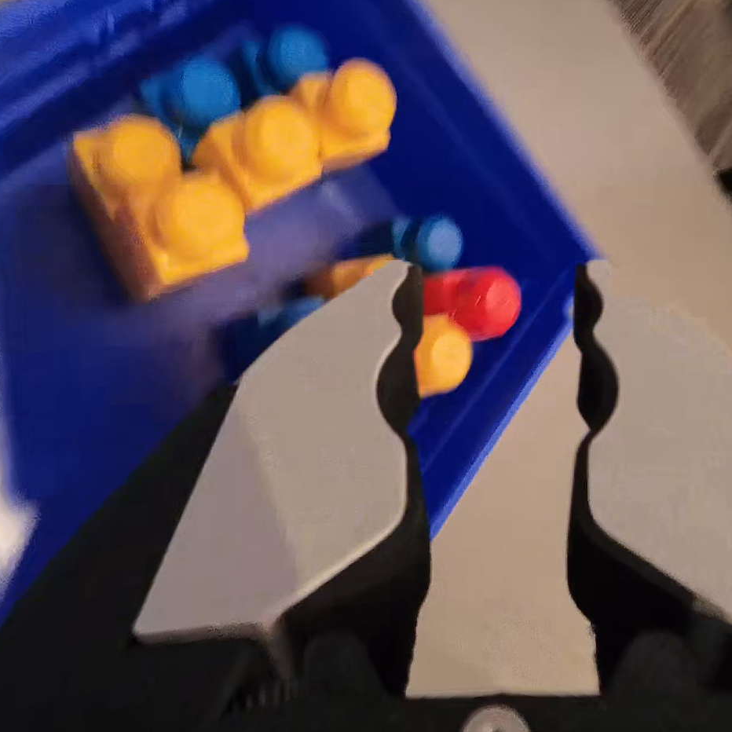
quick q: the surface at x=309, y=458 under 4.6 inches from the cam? Yep
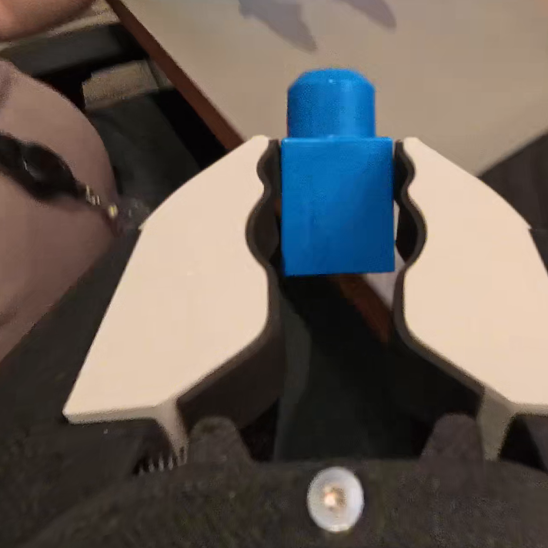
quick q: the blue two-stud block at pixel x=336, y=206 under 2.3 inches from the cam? Nope
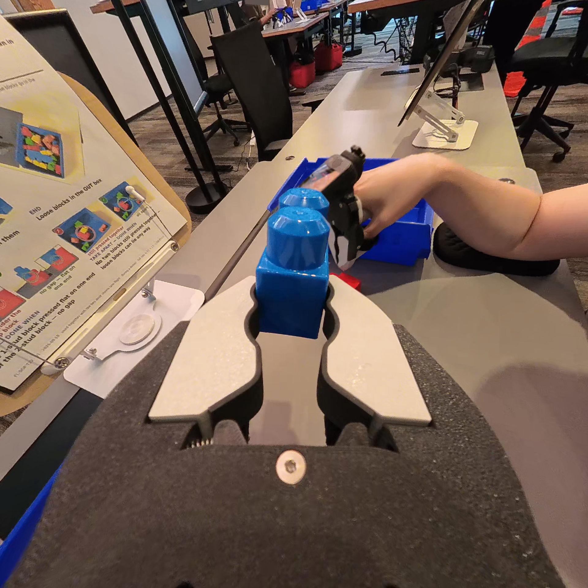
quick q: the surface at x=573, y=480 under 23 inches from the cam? Yep
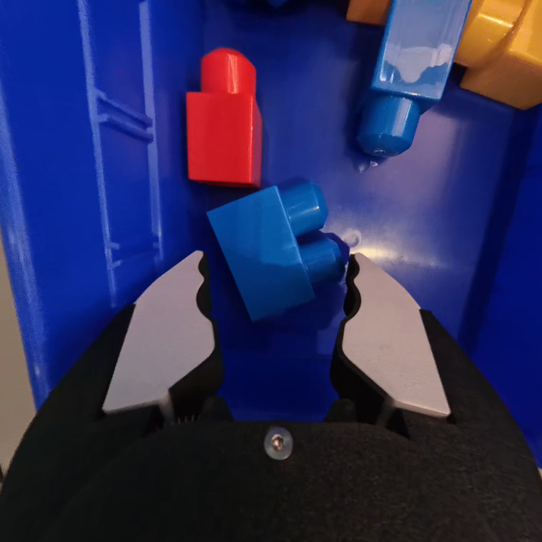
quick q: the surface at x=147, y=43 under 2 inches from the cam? Nope
